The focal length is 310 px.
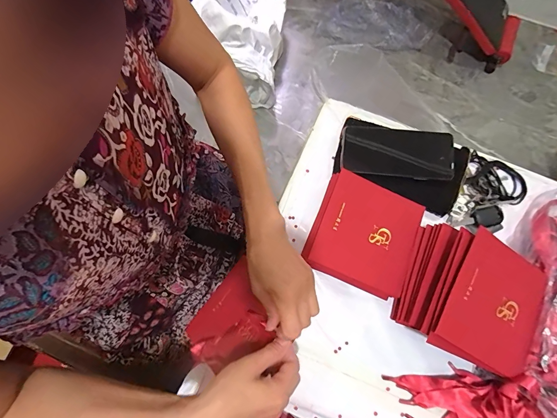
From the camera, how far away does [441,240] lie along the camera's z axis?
1.356ft

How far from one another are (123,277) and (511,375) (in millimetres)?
453

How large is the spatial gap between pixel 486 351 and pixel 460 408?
10.0cm

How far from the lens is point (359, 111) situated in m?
0.517

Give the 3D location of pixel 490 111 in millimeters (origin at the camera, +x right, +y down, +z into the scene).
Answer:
(948, -435, 1386)

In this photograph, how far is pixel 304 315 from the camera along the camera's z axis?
0.339 metres

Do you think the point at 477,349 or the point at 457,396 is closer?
the point at 477,349

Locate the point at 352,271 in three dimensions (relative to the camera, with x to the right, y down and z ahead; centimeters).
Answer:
(10.0, 8.5, 41.3)

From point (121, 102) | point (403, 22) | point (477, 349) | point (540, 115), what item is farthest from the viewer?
point (403, 22)

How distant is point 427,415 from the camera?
1.312 ft

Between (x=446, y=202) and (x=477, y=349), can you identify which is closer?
(x=477, y=349)

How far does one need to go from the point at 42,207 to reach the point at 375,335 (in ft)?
1.363

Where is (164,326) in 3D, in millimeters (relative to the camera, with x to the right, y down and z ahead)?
(-184, 191, 489)

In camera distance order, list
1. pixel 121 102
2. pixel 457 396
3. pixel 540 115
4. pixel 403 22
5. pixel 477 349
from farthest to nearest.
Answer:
pixel 403 22, pixel 540 115, pixel 457 396, pixel 477 349, pixel 121 102

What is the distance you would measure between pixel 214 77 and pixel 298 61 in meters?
1.267

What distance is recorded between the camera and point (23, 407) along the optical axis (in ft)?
0.966

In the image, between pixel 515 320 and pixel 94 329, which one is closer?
pixel 515 320

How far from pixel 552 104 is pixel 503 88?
210 mm

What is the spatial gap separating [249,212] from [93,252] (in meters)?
0.170

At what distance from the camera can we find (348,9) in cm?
149.8

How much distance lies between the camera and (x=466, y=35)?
4.531 feet

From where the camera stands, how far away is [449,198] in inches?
17.87

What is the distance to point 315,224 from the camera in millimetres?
426
